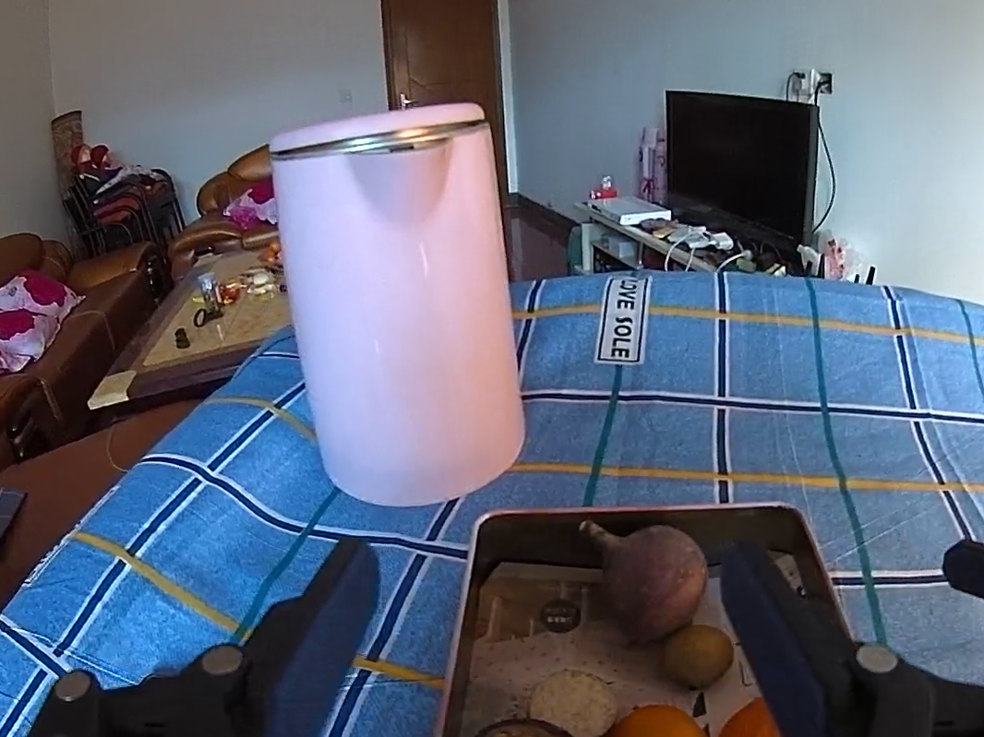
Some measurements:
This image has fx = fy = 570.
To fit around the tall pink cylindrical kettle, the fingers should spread 12.3 centimeters.
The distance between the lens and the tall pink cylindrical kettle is 24.3 centimeters.
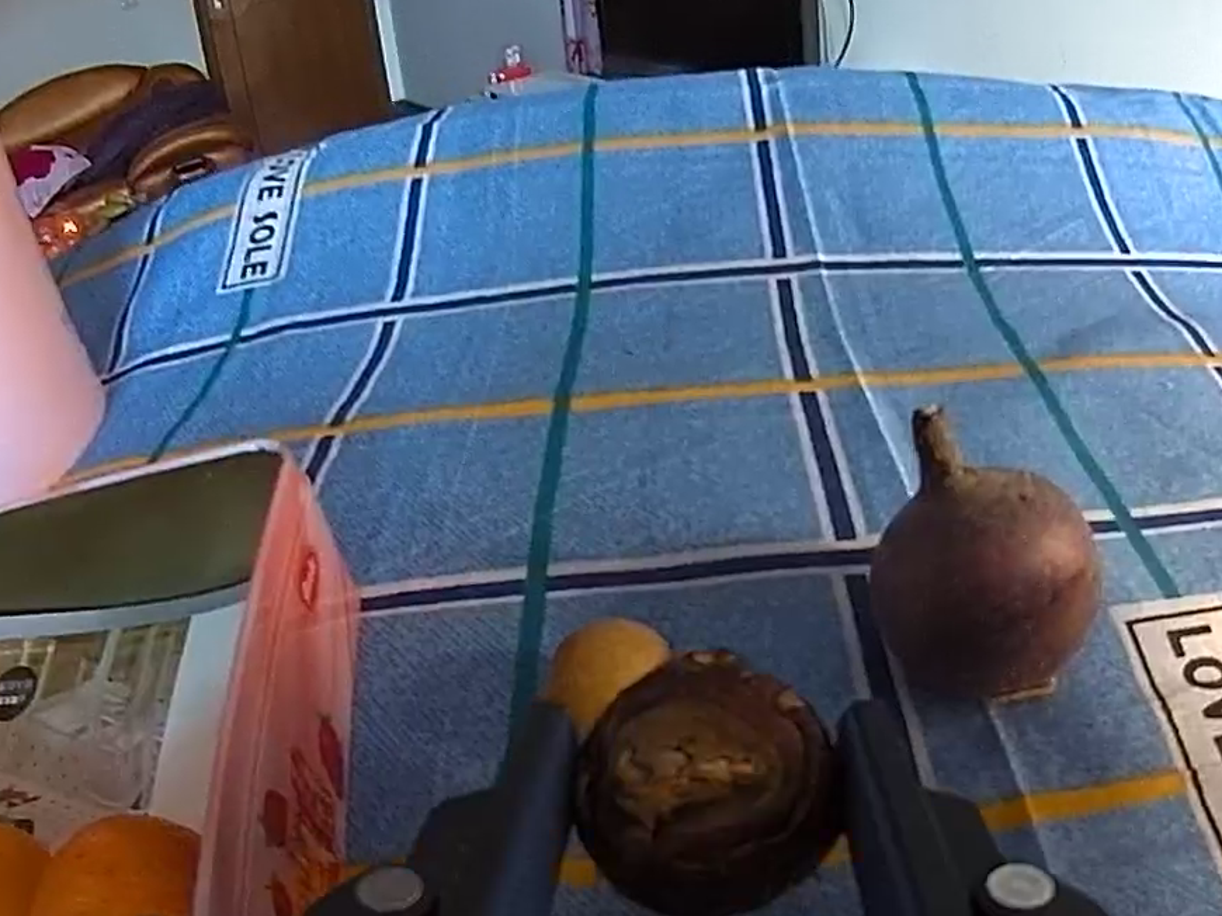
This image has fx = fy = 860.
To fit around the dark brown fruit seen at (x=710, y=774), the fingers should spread 3.6 centimeters.
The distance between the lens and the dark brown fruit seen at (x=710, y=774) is 10.7 centimeters.
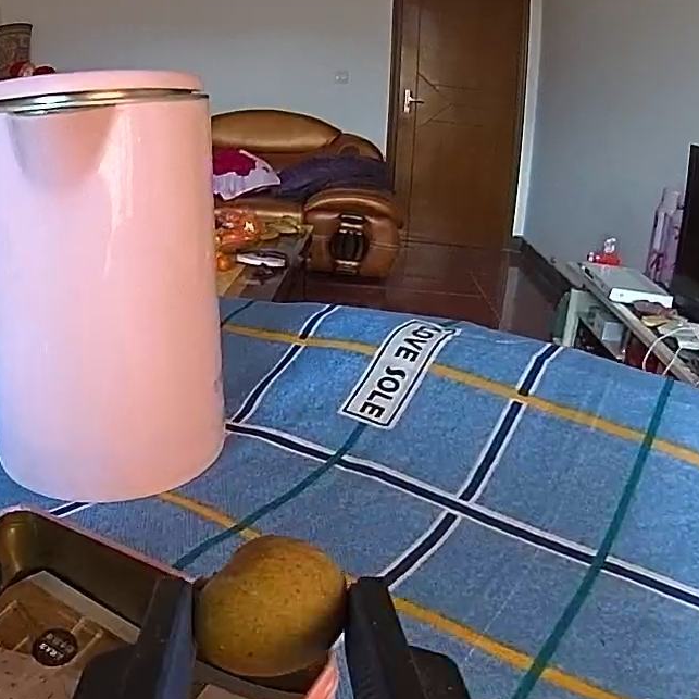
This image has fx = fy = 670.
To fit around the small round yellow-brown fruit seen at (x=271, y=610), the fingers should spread 2.4 centimeters.
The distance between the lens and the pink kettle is 28.1 centimeters.
